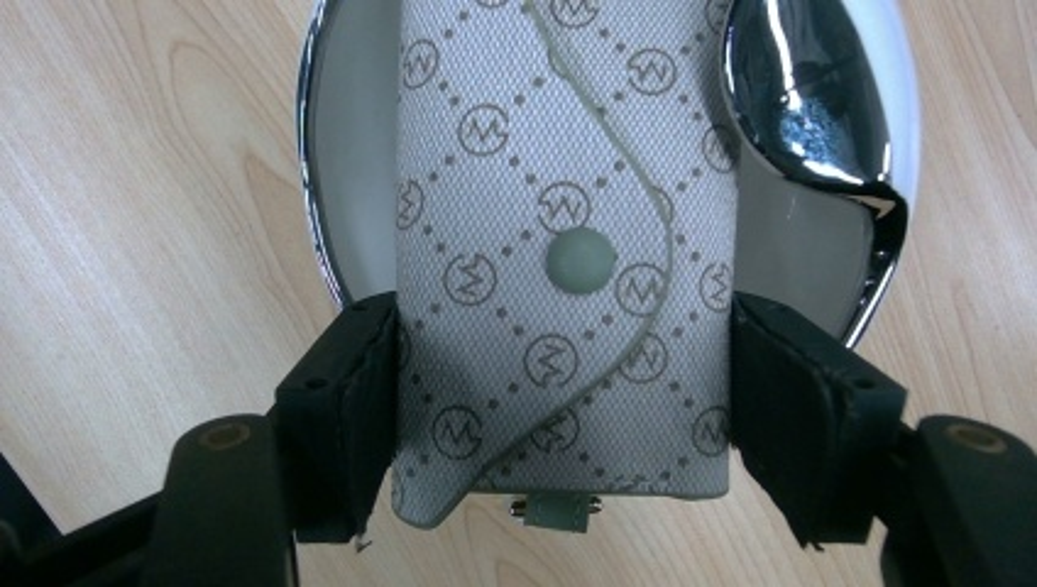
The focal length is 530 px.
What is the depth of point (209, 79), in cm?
18.1
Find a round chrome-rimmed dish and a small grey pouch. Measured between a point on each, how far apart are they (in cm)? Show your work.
Round chrome-rimmed dish: at (309, 184), depth ≈ 12.3 cm
Small grey pouch: at (563, 272), depth ≈ 8.4 cm
Difference across the image ≈ 6.0 cm
Depth difference = 12.3 - 8.4 = 3.9 cm
Distance = √(difference across the image² + depth difference²) = √(6.0² + 3.9²) = 7.2 cm
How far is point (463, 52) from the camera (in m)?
0.084
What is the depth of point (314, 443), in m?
0.067
